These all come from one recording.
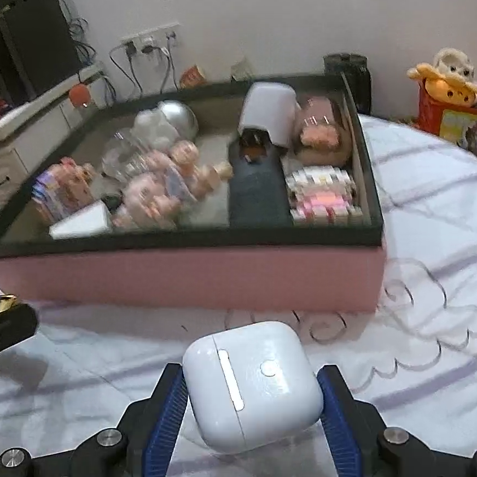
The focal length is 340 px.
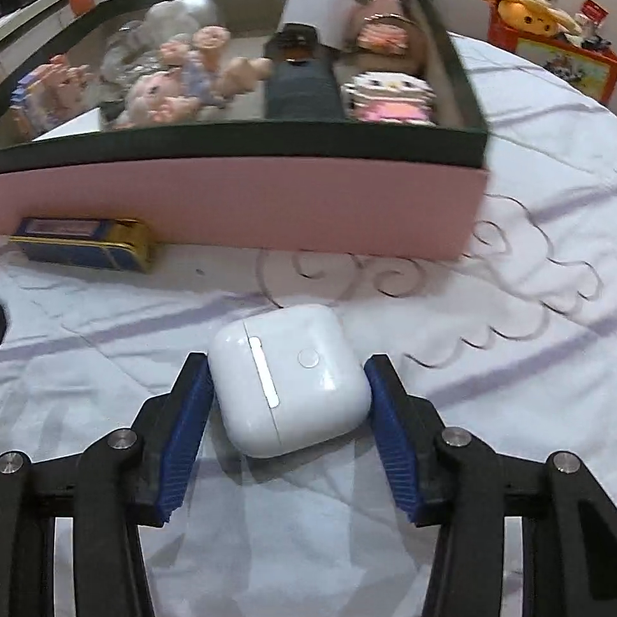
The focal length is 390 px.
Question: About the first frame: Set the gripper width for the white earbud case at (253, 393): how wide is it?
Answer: about 4.1 centimetres

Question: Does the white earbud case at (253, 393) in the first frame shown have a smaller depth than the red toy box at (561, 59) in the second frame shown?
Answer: yes

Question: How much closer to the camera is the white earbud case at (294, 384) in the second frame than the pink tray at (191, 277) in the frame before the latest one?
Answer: 7.2 centimetres

